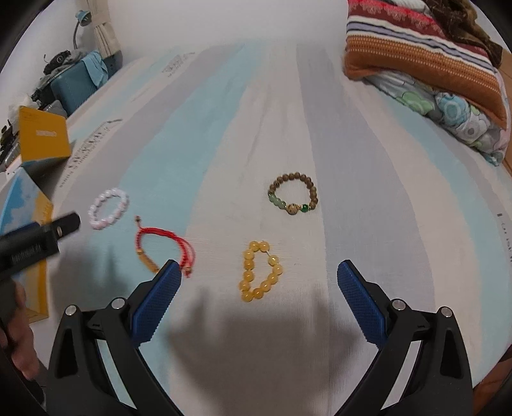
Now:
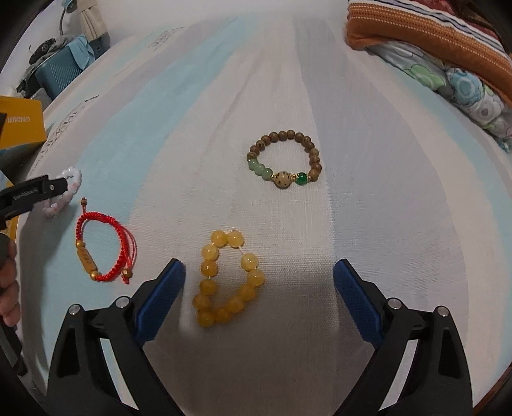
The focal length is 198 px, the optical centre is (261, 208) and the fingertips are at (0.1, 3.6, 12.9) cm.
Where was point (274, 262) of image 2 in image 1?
[289, 260]
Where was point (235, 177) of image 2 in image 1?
[261, 206]
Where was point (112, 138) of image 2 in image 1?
[152, 166]
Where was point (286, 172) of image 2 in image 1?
[295, 204]
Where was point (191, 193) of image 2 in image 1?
[231, 217]
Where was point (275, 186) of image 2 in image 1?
[287, 213]
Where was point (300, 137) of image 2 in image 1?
[303, 177]
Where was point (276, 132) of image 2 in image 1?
[287, 173]
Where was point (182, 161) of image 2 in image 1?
[221, 193]
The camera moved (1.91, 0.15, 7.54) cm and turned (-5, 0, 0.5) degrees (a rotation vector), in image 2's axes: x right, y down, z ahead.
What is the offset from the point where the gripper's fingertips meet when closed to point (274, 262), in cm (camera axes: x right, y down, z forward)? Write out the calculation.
Same point in image 1: (289, 260)
Lens distortion: small
With the camera's turn undone = (289, 260) rotated by (5, 0, -0.5) degrees = (289, 242)
Disparity in y = 242 - 262 = -20 px
Pixels from centre = 242 - 208 = 34 px
Depth = (focal length × move down - pixels from centre × move ahead) / disparity = (198 × 0.15 - 34 × 7.54) / (-20) = (29.7 - 256.36) / (-20) = -226.66 / (-20) = 11.3 cm
Right of the camera = (x - centre x) × depth / focal length = (274 - 261) × 11.3 / 198 = 0.7 cm
Down from the camera = (y - centre y) × depth / focal length = (262 - 208) × 11.3 / 198 = 3.1 cm
Offset = (right, down, depth) - fingertips = (0.7, 3.1, 11.3) - (0.1, 3.6, 12.9) = (0.6, -0.5, -1.6) cm
Would the fingertips close on that exact spot? yes
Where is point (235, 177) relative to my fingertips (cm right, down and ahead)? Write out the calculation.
Same point in image 1: (261, 206)
Lens distortion: small
With the camera's turn undone = (261, 206) rotated by (5, 0, -0.5) degrees = (261, 189)
Disparity in x = 261 - 235 = 26 px
Pixels from centre = 261 - 261 = 0 px
Depth = (focal length × move right - pixels from centre × move ahead) / disparity = (198 × 1.91 - 0 × 7.54) / 26 = (378.18 - 0) / 26 = 378.18 / 26 = 14.5 cm
Right of the camera = (x - centre x) × depth / focal length = (235 - 261) × 14.5 / 198 = -1.9 cm
Down from the camera = (y - centre y) × depth / focal length = (177 - 208) × 14.5 / 198 = -2.3 cm
Offset = (right, down, depth) - fingertips = (-1.9, -2.3, 14.5) - (0.1, 3.6, 12.9) = (-2.0, -5.9, 1.6) cm
Would the fingertips close on that exact spot? no
